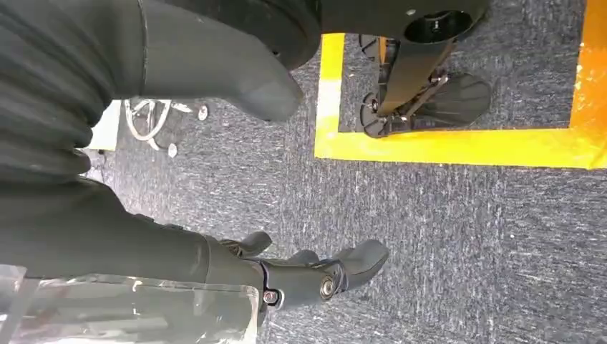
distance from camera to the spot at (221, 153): 952 millimeters
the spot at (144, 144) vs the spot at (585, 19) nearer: The spot at (585, 19)
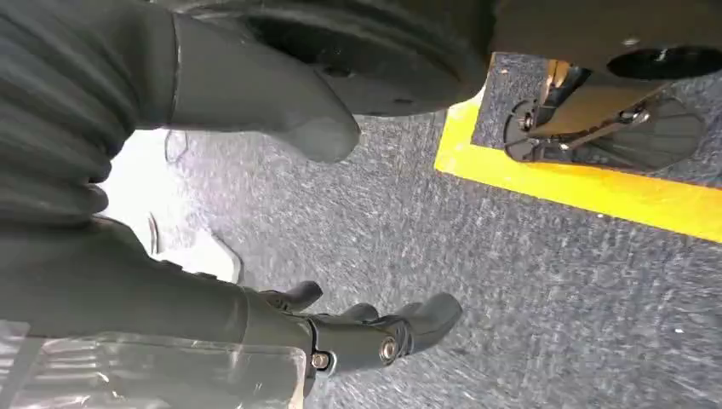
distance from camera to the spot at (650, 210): 460 millimeters
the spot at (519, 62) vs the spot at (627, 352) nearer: The spot at (627, 352)
